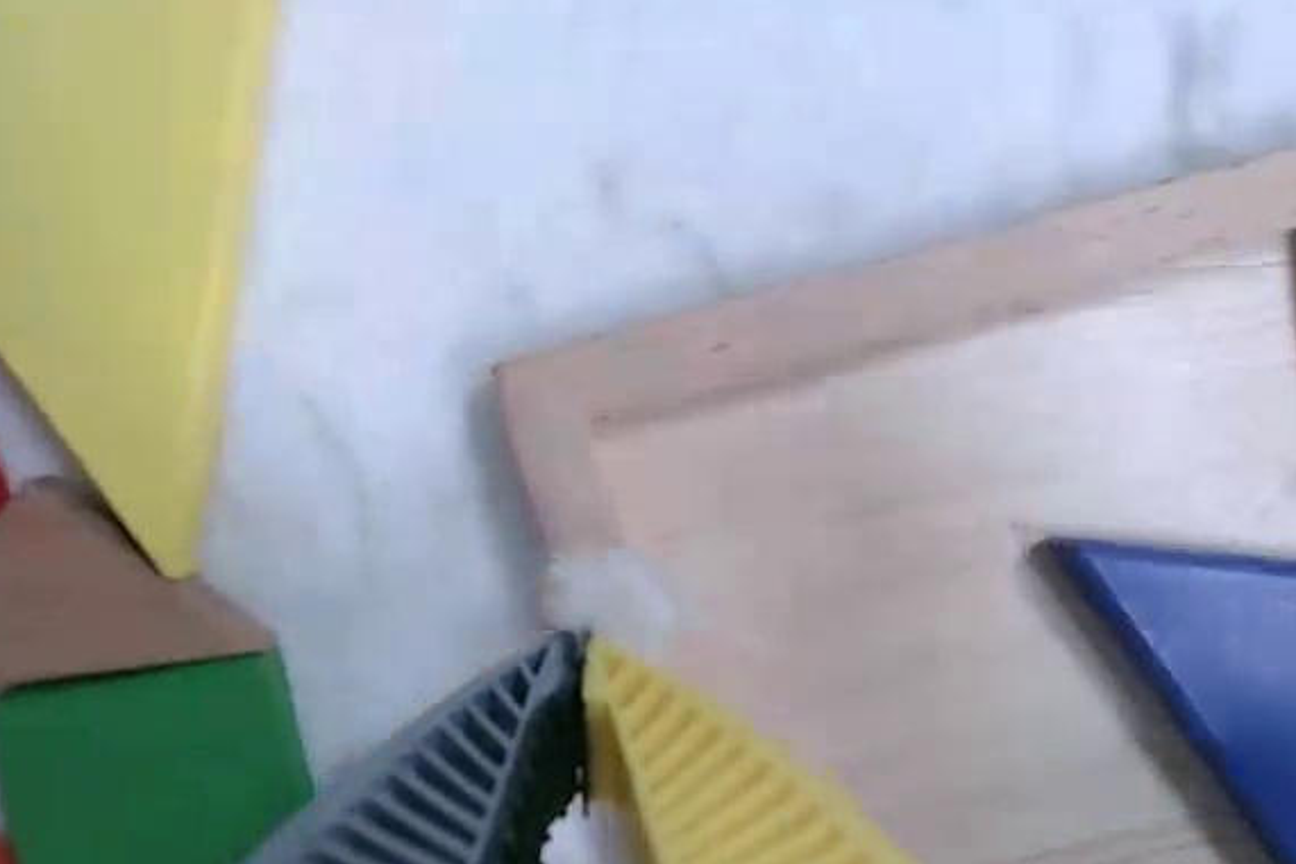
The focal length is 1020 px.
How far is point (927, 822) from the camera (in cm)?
14.4
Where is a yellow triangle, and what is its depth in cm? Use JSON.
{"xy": [103, 214], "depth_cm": 12.0}
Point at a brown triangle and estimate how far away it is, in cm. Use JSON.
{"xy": [66, 599], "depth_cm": 12.5}
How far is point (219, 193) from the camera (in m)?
0.121
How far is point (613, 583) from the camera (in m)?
0.132
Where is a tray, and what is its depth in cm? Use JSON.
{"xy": [827, 327], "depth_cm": 12.9}
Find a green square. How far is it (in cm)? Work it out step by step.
Position in the image: (135, 781)
Edges: (8, 834), (307, 767)
Span in pixels = √((307 - 8)² + (834 - 767)²) = 306 px
Real span ≈ 3.7 cm
Distance from the camera = focal length × real span / span in pixels = 1020 × 3.7 / 306 = 12.3 cm
